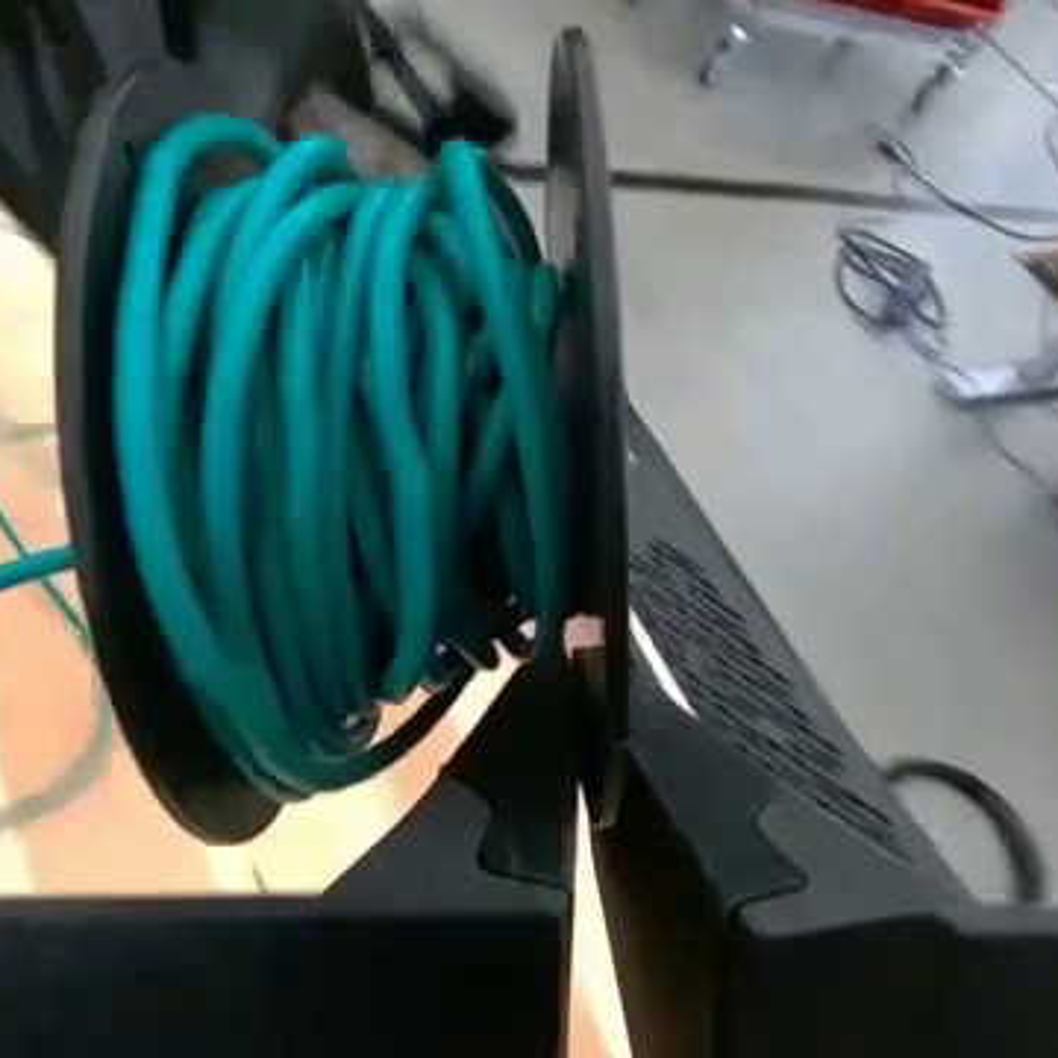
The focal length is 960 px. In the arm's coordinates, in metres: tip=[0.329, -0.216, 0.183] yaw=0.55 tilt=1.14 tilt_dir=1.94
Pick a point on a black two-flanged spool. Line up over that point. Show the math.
Black two-flanged spool: pixel (216, 803)
Where the gripper would land: below the image
Error right in the image ~ -0.038 m
Error up in the image ~ -0.016 m, after correcting for the viewing angle (in raw pixels, the point is above the landing spot)
Image right, in the arm's axes = (cos(yaw), sin(yaw)) = (cos(0.55), sin(0.55)) = (0.853, 0.523)
Image up, in the arm's axes = (-sin(yaw), cos(yaw)) = (-0.523, 0.853)
Move = error right * image right + error up * image up = -0.038 * (0.853, 0.523) + (-0.016) * (-0.523, 0.853) = (-0.024, -0.034) m
New position = tip + move = (0.329, -0.216) + (-0.024, -0.034) = (0.305, -0.250) m
Length of the move = sqrt((-0.024)**2 + (-0.034)**2) = 0.042 m
Lined up to begin with (within 0.02 m)? 0.042 >= 0.02, so no
